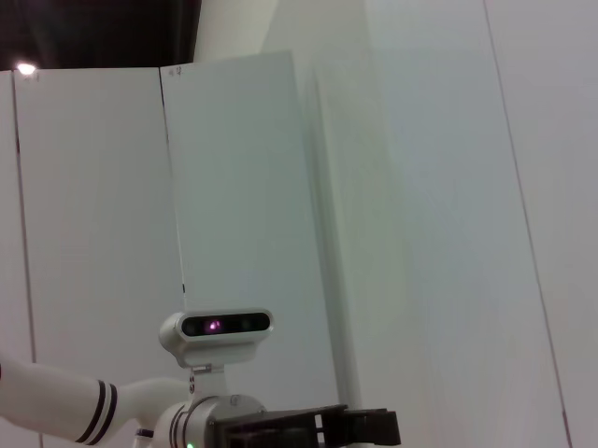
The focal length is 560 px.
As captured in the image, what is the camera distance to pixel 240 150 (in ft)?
4.683

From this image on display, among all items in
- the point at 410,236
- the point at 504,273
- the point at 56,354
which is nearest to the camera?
the point at 504,273

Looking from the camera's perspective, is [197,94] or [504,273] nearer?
[504,273]

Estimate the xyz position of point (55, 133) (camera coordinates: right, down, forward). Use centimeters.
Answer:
(-61.2, -22.6, 139.8)

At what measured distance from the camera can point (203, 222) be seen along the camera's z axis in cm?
140.3

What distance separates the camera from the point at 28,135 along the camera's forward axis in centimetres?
138.7

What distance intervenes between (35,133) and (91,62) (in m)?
2.409

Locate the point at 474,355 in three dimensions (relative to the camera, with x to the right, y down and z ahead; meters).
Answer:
(0.253, 0.193, 0.852)

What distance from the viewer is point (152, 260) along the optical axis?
1384mm

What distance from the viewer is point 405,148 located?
995mm

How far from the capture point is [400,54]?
97.9 centimetres

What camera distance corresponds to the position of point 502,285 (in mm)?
772

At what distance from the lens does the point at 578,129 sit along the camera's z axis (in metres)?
0.619

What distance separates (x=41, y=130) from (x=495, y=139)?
1107 millimetres

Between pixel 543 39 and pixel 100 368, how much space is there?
114.9 centimetres

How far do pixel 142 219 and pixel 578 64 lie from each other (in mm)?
1058

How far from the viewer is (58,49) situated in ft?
11.609

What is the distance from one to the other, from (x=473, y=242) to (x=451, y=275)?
0.085 metres

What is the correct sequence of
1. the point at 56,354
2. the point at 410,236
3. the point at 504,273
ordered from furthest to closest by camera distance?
the point at 56,354 → the point at 410,236 → the point at 504,273

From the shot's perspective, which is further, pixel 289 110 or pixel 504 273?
pixel 289 110

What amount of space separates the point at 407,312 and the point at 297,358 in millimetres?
415

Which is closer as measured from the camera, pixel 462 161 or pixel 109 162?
pixel 462 161

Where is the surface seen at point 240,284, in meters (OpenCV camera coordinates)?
(-0.159, 0.143, 1.386)
